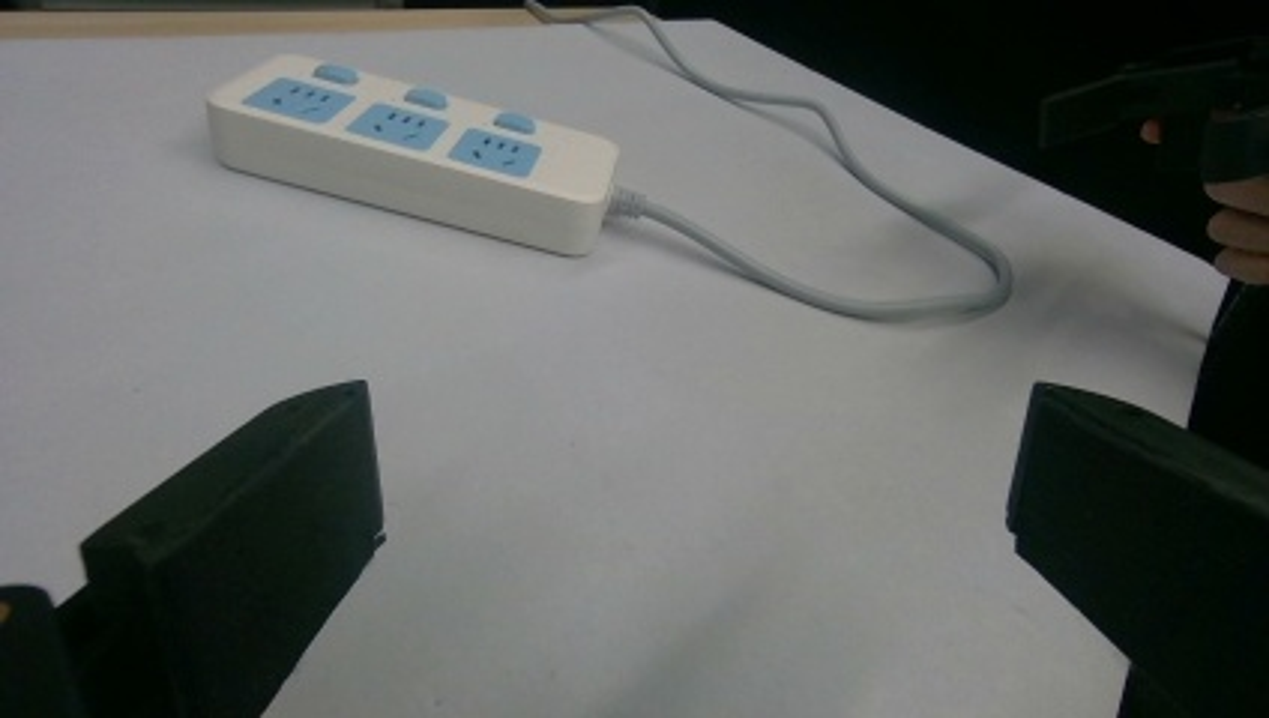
distance from camera to the power strip?
26.0 centimetres.

Sanity check: how long is the power strip really?
16.5 centimetres.

How far off is the blue button at <333, 73> from the power strip at <327, 127>?
5.1 centimetres.

